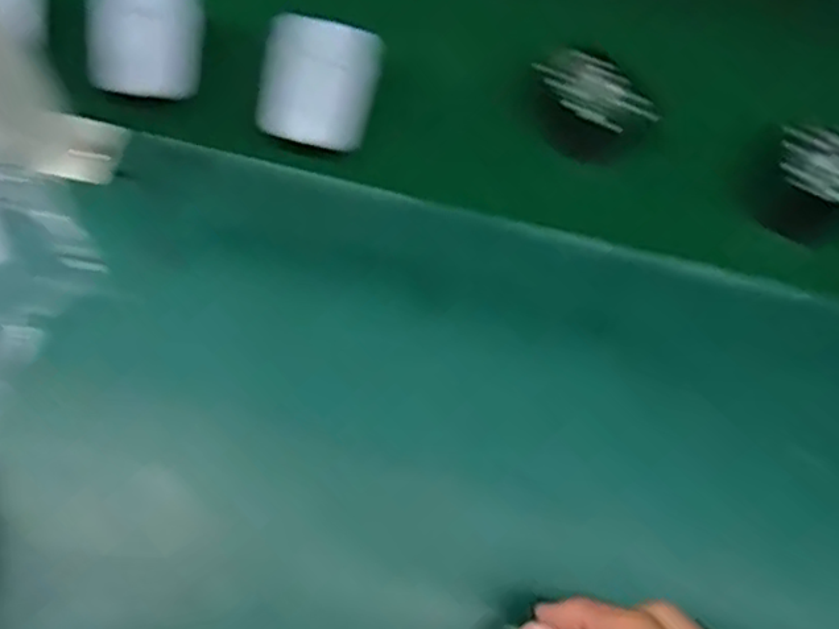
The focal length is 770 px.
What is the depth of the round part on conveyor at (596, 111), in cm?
45.3
